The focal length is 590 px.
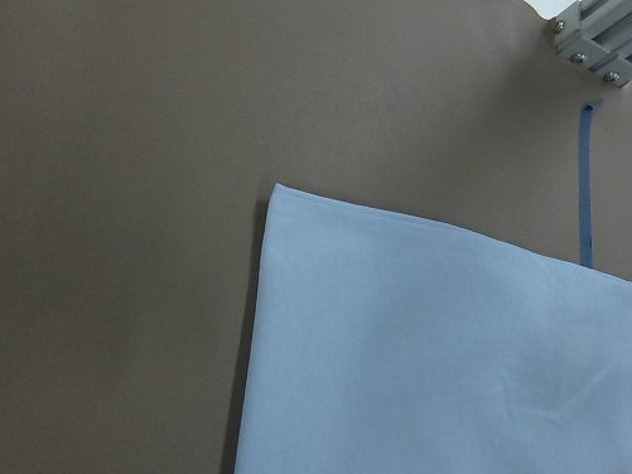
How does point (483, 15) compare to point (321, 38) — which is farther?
point (483, 15)

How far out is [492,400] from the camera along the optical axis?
0.973 ft

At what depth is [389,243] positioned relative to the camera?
298 millimetres

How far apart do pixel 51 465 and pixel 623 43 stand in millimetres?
401

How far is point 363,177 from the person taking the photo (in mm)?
305

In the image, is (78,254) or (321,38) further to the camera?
(321,38)

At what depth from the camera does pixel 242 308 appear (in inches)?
10.15

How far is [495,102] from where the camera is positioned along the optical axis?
0.36m

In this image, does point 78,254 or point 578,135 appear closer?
point 78,254

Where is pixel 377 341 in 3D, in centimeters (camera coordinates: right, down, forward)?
(2.9, 4.9, 27.9)

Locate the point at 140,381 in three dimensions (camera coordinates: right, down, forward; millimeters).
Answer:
(-68, 56, 232)

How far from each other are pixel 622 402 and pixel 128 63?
321mm

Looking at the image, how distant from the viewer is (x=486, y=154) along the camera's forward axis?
0.35 metres

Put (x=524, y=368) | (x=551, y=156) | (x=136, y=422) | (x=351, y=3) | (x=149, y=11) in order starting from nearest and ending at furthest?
(x=136, y=422)
(x=149, y=11)
(x=524, y=368)
(x=351, y=3)
(x=551, y=156)

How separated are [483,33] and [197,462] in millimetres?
309

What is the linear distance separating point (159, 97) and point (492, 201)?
0.19 m

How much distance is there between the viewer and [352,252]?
0.29m

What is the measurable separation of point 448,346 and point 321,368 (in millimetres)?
72

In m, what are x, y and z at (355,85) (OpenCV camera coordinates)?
(0.022, -0.084, 0.320)

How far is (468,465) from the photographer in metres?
0.28

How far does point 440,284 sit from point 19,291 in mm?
193

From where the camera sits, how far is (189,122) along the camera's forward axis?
0.894ft

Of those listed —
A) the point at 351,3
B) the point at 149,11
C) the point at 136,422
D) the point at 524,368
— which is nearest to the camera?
the point at 136,422
